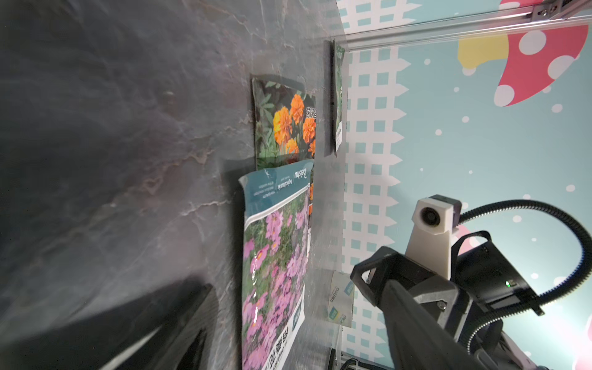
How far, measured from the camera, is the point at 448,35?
503 millimetres

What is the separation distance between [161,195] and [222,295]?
0.205ft

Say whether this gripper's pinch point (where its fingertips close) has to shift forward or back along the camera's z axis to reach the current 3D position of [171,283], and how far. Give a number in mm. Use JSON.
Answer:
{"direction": "back", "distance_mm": 17}

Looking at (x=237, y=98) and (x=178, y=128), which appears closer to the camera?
(x=178, y=128)

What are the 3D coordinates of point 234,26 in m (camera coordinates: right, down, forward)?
(-0.032, -0.072, 0.103)

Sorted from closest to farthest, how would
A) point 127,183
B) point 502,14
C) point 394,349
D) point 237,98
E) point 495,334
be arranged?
1. point 127,183
2. point 394,349
3. point 237,98
4. point 495,334
5. point 502,14

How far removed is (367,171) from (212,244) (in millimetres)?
599

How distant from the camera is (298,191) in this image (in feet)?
0.59

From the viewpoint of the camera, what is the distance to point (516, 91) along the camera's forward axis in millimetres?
490

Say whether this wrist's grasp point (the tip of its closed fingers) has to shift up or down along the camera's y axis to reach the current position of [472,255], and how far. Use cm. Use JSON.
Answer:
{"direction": "down", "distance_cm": 4.3}

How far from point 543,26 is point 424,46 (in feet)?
0.74

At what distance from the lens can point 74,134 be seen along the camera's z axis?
50 millimetres

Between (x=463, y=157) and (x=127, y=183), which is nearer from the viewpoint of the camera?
(x=127, y=183)

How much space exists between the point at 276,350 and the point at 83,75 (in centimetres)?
20.0

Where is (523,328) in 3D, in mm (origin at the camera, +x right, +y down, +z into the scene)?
(627, 389, 575)

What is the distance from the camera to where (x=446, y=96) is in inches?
21.14

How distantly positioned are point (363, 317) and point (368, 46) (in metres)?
0.82

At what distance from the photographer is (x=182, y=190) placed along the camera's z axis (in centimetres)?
8.0

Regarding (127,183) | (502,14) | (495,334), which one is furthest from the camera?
(502,14)

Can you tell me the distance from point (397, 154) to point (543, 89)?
330 mm

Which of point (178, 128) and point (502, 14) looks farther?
point (502, 14)

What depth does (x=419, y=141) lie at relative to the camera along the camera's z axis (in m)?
0.58

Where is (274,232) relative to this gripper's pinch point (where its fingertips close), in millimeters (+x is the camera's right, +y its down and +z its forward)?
(-17, -16, 49)

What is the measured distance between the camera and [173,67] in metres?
0.07

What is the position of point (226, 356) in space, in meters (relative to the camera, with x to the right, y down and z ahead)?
(-0.040, 0.091, 0.113)

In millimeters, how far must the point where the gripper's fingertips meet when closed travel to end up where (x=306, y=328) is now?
226

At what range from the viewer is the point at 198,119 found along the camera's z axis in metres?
0.09
